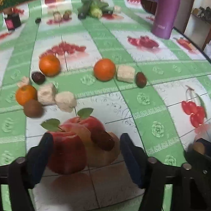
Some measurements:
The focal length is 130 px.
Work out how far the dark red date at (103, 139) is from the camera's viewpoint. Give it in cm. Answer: 13.7 centimetres.
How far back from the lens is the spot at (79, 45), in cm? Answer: That's 24.0 centimetres.
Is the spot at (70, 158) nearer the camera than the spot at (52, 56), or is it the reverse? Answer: The spot at (70, 158) is nearer the lens.
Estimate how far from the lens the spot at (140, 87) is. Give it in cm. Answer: It's 18.8 centimetres away.
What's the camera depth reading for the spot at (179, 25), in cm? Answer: It's about 119.9 centimetres away.
